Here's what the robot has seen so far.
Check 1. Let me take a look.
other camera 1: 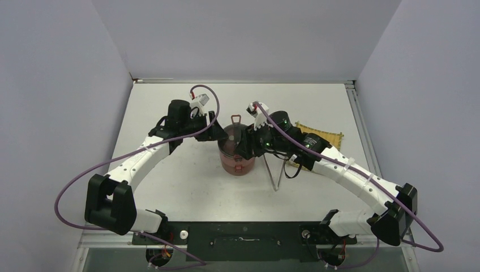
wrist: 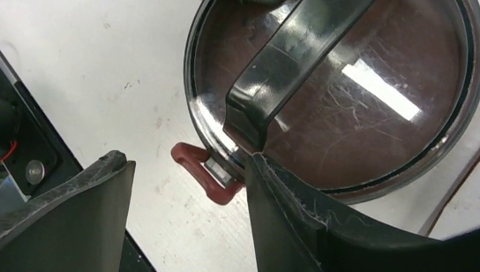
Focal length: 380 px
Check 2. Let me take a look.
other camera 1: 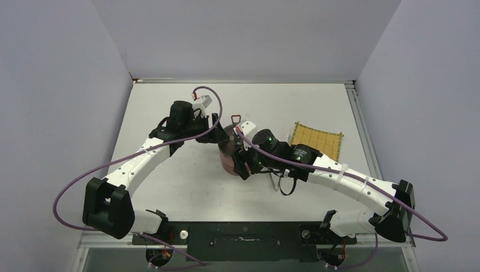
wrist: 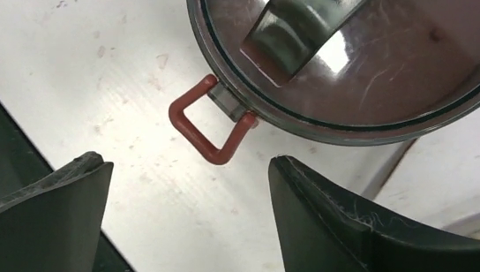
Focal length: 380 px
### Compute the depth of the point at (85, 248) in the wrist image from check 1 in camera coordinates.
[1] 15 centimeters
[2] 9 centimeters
[2]

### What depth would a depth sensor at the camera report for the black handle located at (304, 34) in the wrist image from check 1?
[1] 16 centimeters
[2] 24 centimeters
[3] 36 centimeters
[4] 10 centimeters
[1]

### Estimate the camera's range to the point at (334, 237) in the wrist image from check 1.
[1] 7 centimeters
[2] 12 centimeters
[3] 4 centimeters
[1]

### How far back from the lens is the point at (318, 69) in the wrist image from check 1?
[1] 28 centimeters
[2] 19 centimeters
[2]

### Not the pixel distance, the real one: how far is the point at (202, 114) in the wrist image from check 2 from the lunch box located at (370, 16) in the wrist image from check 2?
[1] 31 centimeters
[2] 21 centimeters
[2]

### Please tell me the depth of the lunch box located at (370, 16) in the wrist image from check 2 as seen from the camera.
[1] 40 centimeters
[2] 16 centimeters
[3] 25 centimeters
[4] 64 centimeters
[2]

